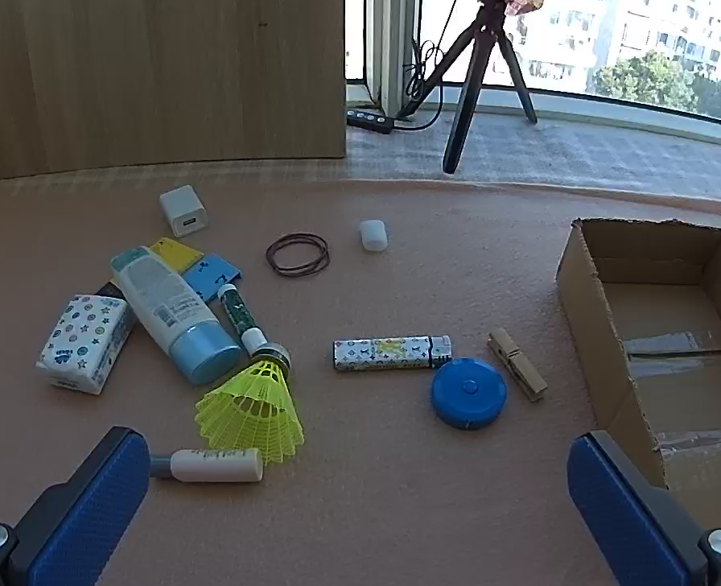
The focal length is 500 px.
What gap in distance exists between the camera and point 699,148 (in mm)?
600

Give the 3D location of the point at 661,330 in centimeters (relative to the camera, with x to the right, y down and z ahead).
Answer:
(24.6, 3.1, 35.4)

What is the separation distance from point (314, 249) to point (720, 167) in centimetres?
59.7

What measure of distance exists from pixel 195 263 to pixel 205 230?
4.4 centimetres

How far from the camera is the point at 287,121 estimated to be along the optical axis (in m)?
0.510

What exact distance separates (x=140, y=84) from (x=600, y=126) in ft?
1.972

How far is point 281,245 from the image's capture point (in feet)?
1.408

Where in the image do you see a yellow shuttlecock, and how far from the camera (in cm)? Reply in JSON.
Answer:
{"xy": [254, 403], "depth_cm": 27.3}

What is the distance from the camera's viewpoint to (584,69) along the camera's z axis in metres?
0.610

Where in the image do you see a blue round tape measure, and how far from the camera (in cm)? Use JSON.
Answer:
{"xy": [467, 393], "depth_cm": 31.2}

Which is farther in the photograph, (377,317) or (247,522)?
(377,317)

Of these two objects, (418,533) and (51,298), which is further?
(51,298)

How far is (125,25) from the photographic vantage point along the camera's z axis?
439 mm

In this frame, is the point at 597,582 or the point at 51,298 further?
the point at 51,298

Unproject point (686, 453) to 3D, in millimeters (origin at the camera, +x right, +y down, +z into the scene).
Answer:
(225, 111, 276)

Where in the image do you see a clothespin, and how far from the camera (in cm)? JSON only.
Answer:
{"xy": [517, 365], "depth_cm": 32.8}

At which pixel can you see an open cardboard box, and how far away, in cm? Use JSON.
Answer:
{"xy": [612, 327], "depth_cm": 28.1}

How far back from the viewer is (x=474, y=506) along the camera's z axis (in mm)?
271

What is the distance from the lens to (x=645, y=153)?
0.573 meters

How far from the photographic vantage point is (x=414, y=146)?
557 millimetres

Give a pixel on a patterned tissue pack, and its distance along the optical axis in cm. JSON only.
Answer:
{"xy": [87, 340], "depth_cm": 32.0}

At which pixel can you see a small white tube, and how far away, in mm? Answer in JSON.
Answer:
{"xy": [214, 465], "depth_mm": 271}

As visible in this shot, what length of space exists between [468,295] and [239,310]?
178 millimetres
